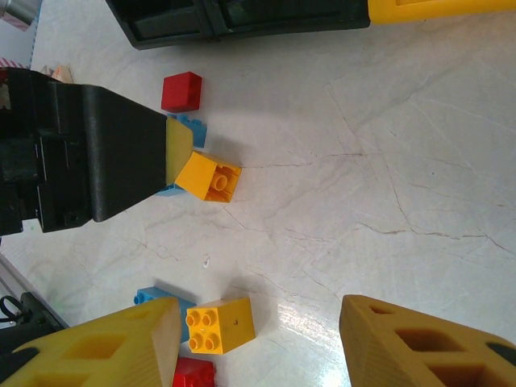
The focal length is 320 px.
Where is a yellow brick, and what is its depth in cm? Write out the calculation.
Pixel: (219, 324)
Edges: (189, 332), (253, 322)
Span in the image = sqrt((253 - 189)^2 + (332 - 322)^2) = 65 px
True span ≈ 4.9 cm
Depth = focal length * true span / span in the image = 320 * 4.9 / 65 = 24.1 cm
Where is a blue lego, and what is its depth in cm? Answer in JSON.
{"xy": [199, 129], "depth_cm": 28.7}
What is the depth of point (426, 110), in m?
0.188
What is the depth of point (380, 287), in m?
0.195
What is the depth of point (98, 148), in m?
0.134
